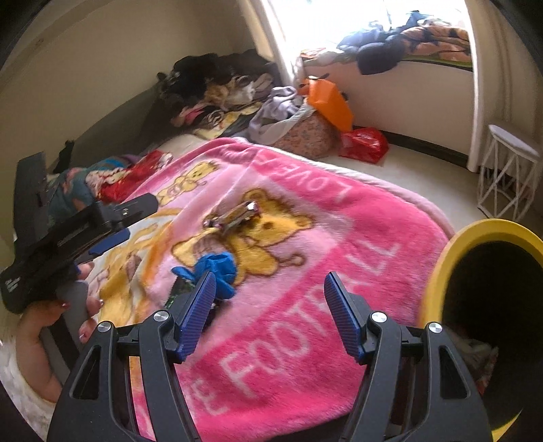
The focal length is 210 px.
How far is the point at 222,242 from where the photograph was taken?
1.045ft

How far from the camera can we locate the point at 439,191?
852 mm

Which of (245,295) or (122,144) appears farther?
(122,144)

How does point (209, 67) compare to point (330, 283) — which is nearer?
point (330, 283)

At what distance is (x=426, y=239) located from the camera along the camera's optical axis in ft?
0.69

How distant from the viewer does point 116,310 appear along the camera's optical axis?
274 mm

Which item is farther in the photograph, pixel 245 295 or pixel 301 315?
pixel 245 295

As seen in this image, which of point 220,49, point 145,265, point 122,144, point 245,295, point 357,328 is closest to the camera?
point 357,328

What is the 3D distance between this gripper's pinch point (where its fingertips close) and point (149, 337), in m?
0.08

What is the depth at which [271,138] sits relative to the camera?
4.487 ft

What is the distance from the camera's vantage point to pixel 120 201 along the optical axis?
2.724 ft

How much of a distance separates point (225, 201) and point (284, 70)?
5.264 ft

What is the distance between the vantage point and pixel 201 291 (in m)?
0.10

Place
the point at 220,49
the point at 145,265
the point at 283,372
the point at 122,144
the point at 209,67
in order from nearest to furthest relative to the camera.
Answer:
the point at 283,372, the point at 145,265, the point at 209,67, the point at 122,144, the point at 220,49

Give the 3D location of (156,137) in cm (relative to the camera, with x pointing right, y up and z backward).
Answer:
(-115.2, 86.2, -174.8)

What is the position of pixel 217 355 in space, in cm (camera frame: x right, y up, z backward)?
(-5.6, -13.8, -18.2)

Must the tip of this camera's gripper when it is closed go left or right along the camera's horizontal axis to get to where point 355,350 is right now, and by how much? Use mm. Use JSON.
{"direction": "right", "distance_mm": 33}

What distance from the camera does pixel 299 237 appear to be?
0.911ft

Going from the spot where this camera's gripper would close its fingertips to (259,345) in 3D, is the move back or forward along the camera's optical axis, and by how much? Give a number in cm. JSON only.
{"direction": "forward", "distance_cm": 5.5}

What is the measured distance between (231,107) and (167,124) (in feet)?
2.47

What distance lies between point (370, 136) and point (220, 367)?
150.2cm

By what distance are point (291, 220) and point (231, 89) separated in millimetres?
1557

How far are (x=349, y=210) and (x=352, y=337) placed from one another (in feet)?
0.77

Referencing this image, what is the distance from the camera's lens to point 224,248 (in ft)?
1.01

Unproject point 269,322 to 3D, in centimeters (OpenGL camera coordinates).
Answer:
(-0.1, -10.4, -20.1)

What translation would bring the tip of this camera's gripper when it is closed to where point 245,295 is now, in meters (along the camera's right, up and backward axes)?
(-0.031, -0.050, -0.109)

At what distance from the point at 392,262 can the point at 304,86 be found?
152.6cm
